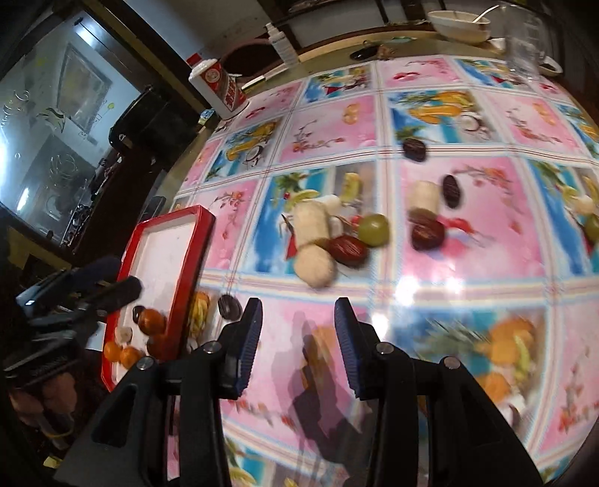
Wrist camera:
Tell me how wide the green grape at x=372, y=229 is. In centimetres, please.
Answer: Approximately 2.6 cm.
